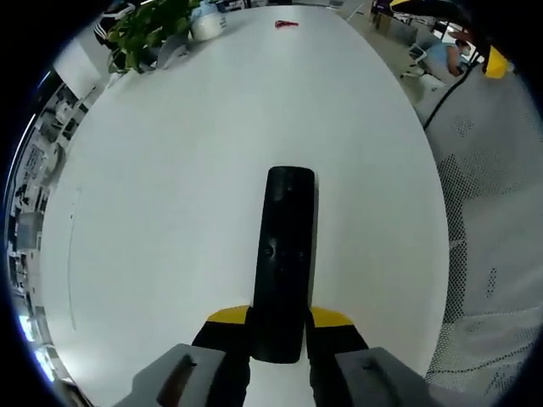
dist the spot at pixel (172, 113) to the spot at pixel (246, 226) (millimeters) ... 210
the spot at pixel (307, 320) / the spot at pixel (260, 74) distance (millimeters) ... 297
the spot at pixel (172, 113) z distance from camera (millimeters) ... 192
